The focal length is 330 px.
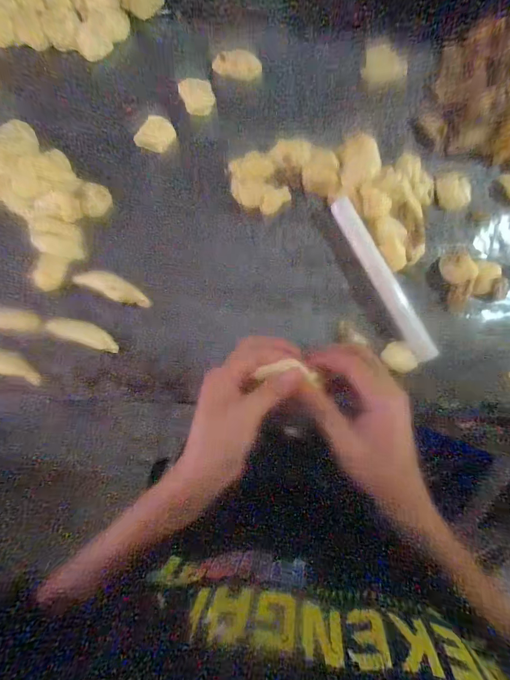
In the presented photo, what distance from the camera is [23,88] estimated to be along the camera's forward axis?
425mm

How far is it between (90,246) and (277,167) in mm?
266

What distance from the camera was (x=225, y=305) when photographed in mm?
455

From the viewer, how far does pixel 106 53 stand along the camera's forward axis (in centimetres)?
43.5

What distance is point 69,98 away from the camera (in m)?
0.43

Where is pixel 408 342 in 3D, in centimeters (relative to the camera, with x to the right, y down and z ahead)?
(19.2, 0.3, 41.5)

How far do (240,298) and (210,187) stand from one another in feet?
0.50

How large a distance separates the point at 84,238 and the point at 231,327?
0.724 ft

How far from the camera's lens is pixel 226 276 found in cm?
45.5

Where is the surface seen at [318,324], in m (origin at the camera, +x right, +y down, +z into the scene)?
(0.085, -0.020, 0.444)

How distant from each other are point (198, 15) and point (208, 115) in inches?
5.59

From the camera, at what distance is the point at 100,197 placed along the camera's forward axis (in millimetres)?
422

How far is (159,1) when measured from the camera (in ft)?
1.45

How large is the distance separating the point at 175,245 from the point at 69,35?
296mm

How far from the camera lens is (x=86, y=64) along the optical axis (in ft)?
1.41

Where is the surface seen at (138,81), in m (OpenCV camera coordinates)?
(-0.155, -0.344, 0.442)

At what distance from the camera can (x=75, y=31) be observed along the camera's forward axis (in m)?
0.43

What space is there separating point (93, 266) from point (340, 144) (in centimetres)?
35.7
